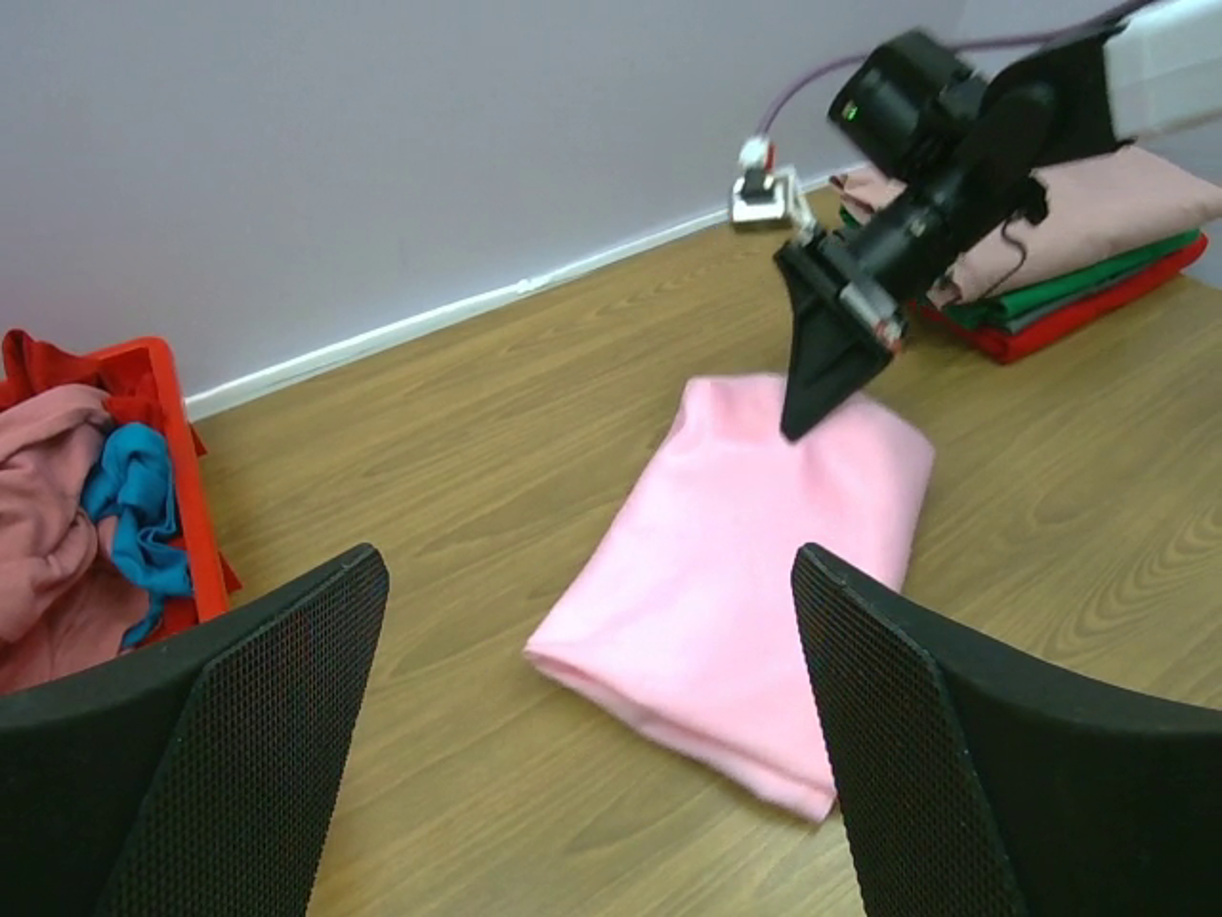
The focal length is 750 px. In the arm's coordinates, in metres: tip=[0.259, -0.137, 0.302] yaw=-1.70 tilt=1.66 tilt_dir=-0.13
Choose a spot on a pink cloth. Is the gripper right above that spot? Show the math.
Pink cloth: at (673, 631)
Spot straight below the gripper: below the image
Error right in the image ≈ 0.028 m
Error up in the image ≈ 0.145 m
Image right, in the arm's axes = (cos(yaw), sin(yaw)) = (cos(-1.70), sin(-1.70)) = (-0.129, -0.992)
Image up, in the arm's axes = (-sin(yaw), cos(yaw)) = (0.992, -0.129)
Move = error right * image right + error up * image up = 0.028 * (-0.129, -0.992) + 0.145 * (0.992, -0.129) = (0.140, -0.046) m
New position = tip + move = (0.259, -0.137) + (0.140, -0.046) = (0.399, -0.183) m
Length of the move = sqrt(0.140^2 + (-0.046)^2) = 0.147 m
Lined up (within 0.02 m)? 0.147 >= 0.02, so no
